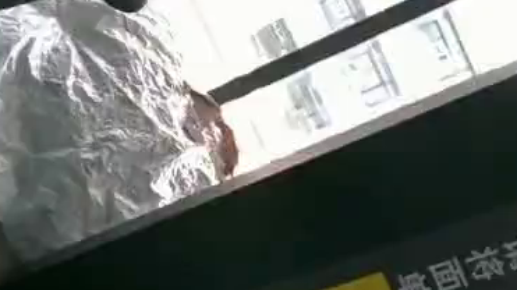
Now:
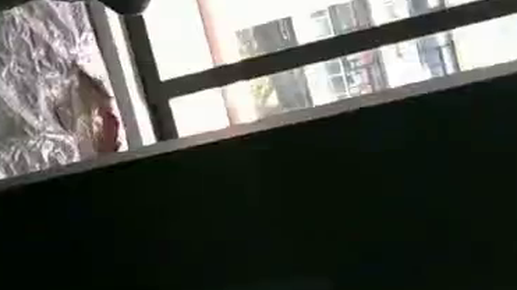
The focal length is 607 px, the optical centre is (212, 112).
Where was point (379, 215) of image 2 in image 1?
out of view
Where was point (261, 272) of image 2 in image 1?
[511, 195]
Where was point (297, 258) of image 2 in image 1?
out of view
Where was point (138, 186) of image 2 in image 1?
[398, 149]
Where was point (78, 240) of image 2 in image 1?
[351, 202]
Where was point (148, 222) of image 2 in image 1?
[410, 175]
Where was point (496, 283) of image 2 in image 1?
out of view
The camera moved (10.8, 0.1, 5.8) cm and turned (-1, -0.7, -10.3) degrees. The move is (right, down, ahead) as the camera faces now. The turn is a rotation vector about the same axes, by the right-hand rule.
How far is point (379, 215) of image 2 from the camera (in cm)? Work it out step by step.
Match in image 1: out of view, so can't triangulate
Estimated depth ≈ 18.9 cm
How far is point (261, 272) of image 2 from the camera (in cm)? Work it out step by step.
Match in image 1: (511, 195)
Lens distortion: small
Without the rotation = (511, 195) rotated by (1, 0.7, 10.3) degrees = (500, 238)
Disparity in x = 500 - 261 = 239 px
Pixels from centre = 500 - 212 = 288 px
Depth = (focal length · move right - pixels from centre · move ahead) / disparity = (607 · 10.8 - 288 · 5.8) / 239 = (6555.6 - 1670.4) / 239 = 4885.2 / 239 = 20.4 cm
